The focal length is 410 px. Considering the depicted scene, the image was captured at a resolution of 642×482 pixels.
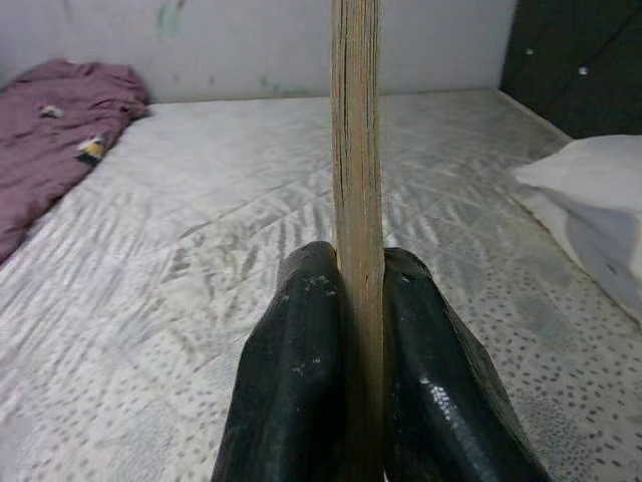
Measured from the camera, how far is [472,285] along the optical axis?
2.077 feet

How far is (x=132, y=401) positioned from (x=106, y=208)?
0.500 metres

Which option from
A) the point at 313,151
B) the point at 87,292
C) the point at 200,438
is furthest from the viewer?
the point at 313,151

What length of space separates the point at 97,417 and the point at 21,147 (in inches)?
35.59

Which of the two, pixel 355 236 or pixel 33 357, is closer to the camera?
pixel 355 236

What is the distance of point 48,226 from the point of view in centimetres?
80.5

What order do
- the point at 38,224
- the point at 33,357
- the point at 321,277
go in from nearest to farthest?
1. the point at 321,277
2. the point at 33,357
3. the point at 38,224

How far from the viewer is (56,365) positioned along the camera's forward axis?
535mm

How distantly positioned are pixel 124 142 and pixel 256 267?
2.352 ft

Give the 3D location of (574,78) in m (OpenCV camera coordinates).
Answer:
(0.653, -0.421, 1.053)

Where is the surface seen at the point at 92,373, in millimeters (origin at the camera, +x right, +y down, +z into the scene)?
(-298, 171, 523)

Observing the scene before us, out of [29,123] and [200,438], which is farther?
[29,123]

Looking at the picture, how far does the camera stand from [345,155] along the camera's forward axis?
8.4cm

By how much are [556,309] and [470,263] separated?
14.2 centimetres

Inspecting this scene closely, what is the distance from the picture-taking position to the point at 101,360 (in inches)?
21.16

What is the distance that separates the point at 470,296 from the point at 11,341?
2.183 feet

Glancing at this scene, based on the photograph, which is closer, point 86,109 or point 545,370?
point 545,370

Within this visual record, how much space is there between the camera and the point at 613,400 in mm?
476

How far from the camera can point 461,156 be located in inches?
39.91

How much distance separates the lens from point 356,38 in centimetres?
8.4

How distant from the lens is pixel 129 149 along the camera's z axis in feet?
3.608

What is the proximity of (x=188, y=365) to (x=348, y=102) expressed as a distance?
516 mm

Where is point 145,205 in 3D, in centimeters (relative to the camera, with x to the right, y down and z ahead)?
(-37.5, -7.4, 85.6)
